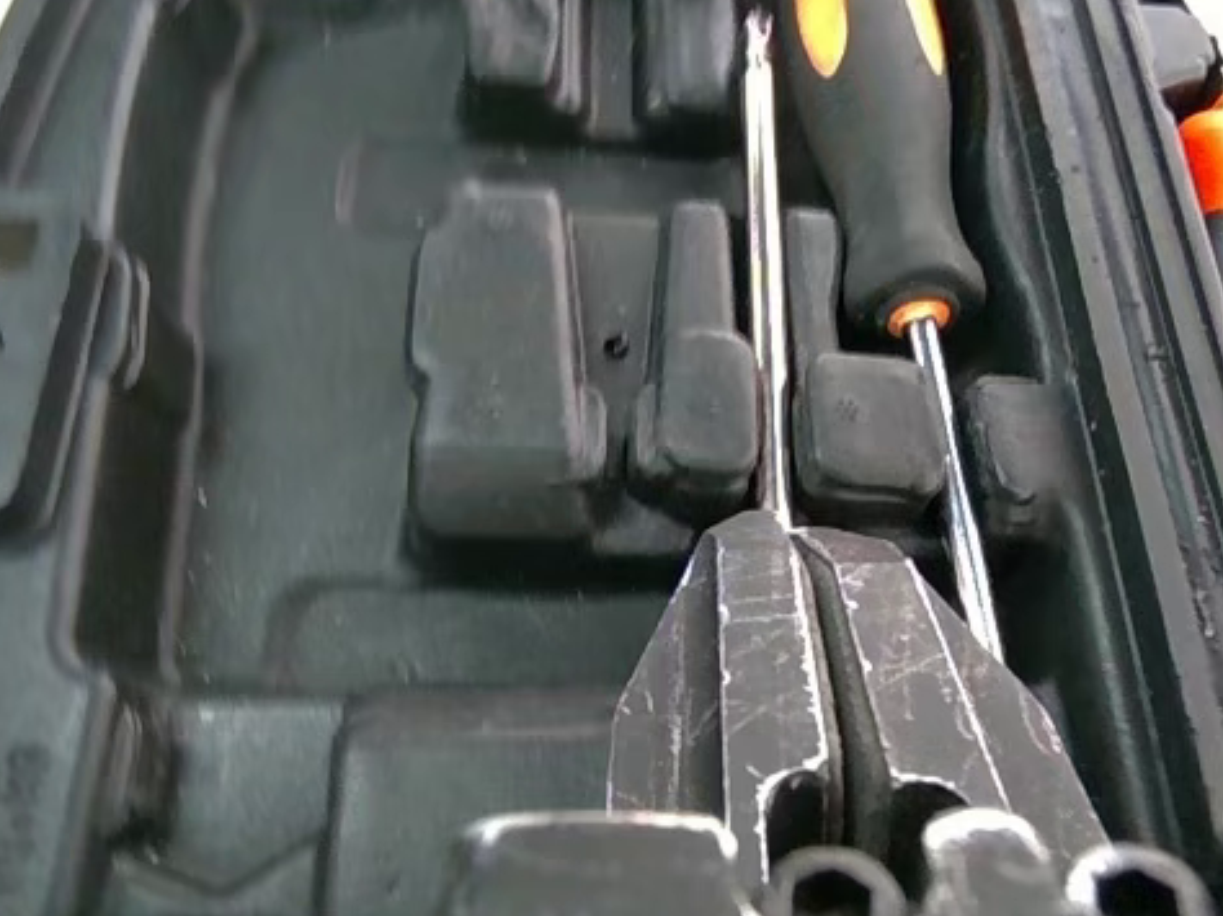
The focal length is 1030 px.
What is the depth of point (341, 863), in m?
0.100
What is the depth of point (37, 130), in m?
0.126
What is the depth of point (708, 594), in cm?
8.5
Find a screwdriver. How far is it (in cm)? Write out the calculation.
Pixel: (865, 58)
Opposite edges: (843, 296), (978, 269)
Span in pixels = sqrt((978 - 843)^2 + (296 - 269)^2) = 138 px
Real span: about 1.9 cm
Distance from the camera = focal length * real span / span in pixels = 1030 * 1.9 / 138 = 14.2 cm
